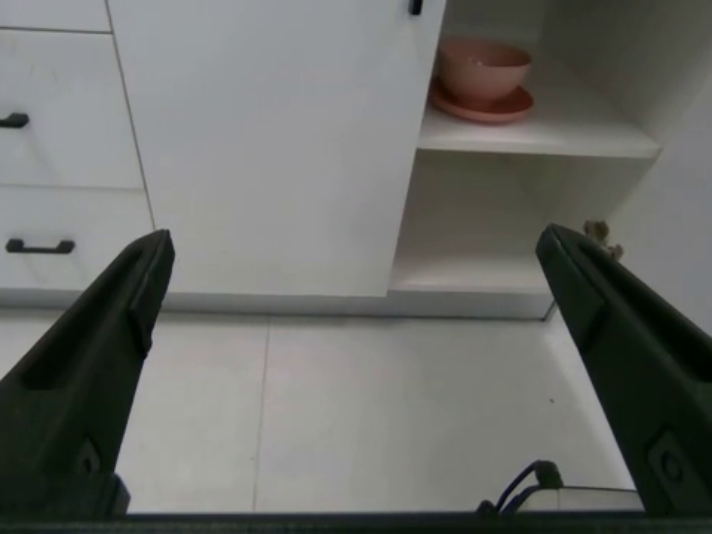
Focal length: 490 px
Is the gap between the camera and the point at (180, 460) smaller than 39 centimetres? Return a boolean.
False
The point at (672, 195) — depth? Roughly is fine.
74 centimetres.
What's the camera's distance to the point at (656, 168)? Roughly is fine.
76 centimetres.
Which is the far one, the point at (457, 163) or the point at (71, 205)?
The point at (457, 163).
Quick check: how far is the point at (71, 205) from the point at (457, 163)? Roughly is fine.
80 centimetres.
Is the point at (103, 244) nearer than 160 centimetres to the camera or not? Return a boolean.
True
Estimate depth: the point at (696, 155). Roughly is fine.
70 centimetres.
